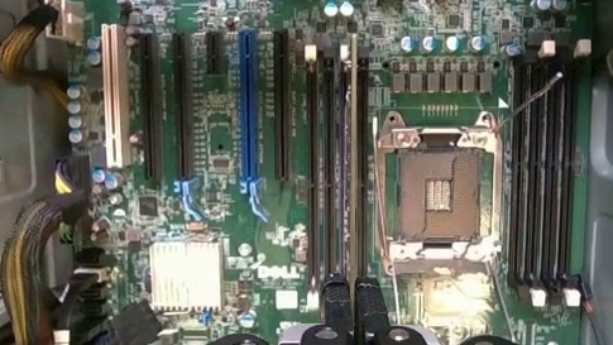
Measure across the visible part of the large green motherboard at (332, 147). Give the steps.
True span ≈ 30.5 cm
Endpoints: (91, 158), (586, 137)
Apparent span = sqrt((586 - 91)^2 + (158 - 137)^2) = 495 px
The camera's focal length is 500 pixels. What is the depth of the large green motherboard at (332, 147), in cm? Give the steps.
Depth = focal length * true span / apparent span = 500 * 30.5 / 495 = 30.8 cm
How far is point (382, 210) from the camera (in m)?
0.30
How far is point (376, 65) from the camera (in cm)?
30.1
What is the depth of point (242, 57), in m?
0.29
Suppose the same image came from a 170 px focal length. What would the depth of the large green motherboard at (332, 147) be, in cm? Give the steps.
Depth = focal length * true span / apparent span = 170 * 30.5 / 495 = 10.5 cm
